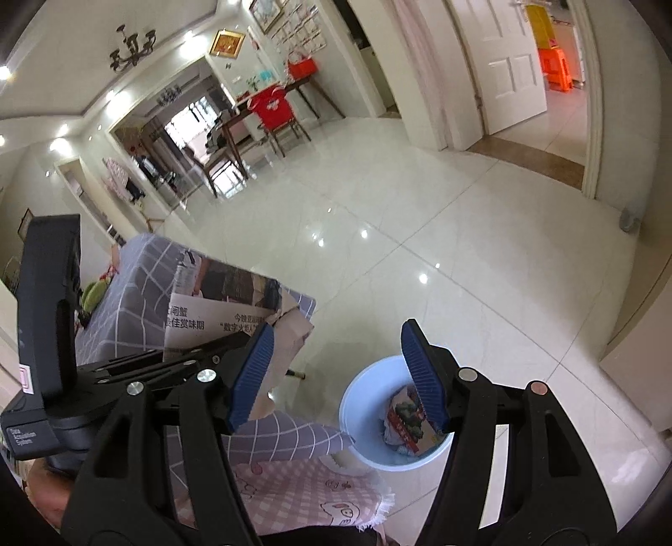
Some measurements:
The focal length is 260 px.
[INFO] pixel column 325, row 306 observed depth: 104.6 centimeters.
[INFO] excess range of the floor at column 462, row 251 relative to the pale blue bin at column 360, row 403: 39.7 centimeters.
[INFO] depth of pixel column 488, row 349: 65.1 centimeters.
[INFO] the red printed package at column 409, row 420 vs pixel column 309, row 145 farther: Pixel column 309, row 145.
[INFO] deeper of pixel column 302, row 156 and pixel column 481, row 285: Pixel column 302, row 156.
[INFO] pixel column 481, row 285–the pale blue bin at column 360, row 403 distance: 57.6 centimeters.
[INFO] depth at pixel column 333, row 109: 289.6 centimeters.
